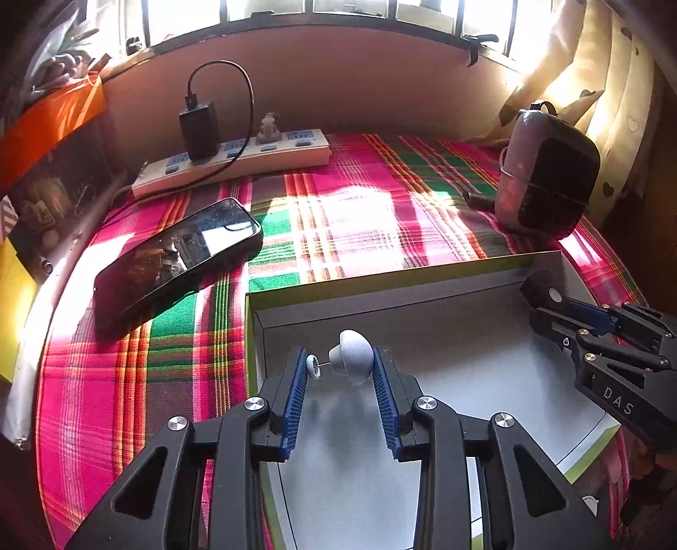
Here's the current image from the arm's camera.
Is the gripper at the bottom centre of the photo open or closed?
Partly closed, gripping an object
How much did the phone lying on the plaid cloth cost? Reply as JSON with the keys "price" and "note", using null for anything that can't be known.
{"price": null, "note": "The photo can't show what the phone cost."}
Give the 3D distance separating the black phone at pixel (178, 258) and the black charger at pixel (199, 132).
0.172 meters.
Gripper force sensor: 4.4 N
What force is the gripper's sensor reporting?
4.4 N
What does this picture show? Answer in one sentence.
A black gripper holds a small whitish object over a shallow open box on a colourful plaid cloth, with a phone, a power strip and another gripper nearby.
